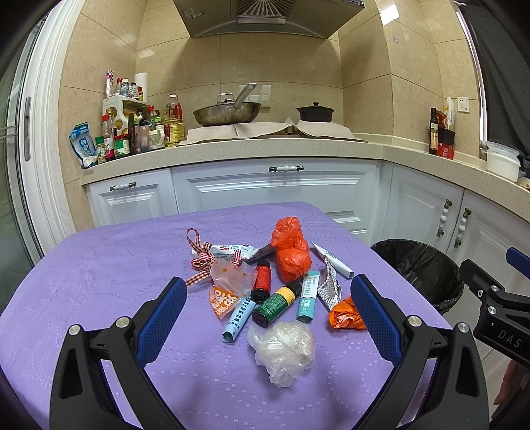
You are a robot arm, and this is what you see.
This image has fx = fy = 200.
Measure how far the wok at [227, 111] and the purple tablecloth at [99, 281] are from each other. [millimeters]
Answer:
738
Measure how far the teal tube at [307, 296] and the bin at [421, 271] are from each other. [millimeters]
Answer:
443
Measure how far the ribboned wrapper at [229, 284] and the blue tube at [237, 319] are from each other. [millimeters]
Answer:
40
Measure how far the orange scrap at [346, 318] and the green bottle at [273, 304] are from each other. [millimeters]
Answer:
79
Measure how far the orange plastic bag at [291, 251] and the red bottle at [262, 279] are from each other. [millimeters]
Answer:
53
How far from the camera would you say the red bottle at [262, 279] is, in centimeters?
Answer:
24.1
